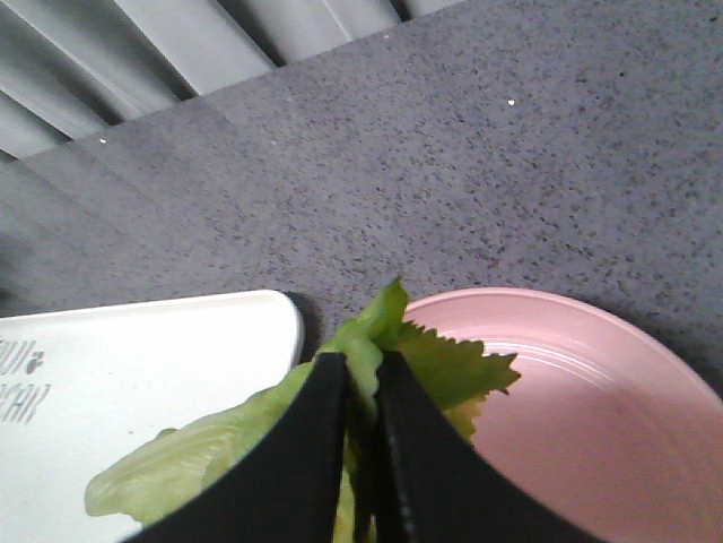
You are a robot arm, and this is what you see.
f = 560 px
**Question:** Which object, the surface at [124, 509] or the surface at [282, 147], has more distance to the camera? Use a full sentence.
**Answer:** Between the surface at [124, 509] and the surface at [282, 147], the greater distance from the camera belongs to the surface at [282, 147].

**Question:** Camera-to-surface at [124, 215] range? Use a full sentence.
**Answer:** The surface at [124, 215] lies at roughly 51.1 cm from the camera.

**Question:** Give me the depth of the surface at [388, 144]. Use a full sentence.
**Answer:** The distance from the camera to the surface at [388, 144] is 37.5 cm.

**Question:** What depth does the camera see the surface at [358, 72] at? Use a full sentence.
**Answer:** Looking through the camera, the surface at [358, 72] is about 44.0 cm away.

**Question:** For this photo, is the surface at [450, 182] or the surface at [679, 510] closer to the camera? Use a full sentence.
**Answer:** The nearer to the camera, of the surface at [450, 182] and the surface at [679, 510], is the surface at [679, 510].

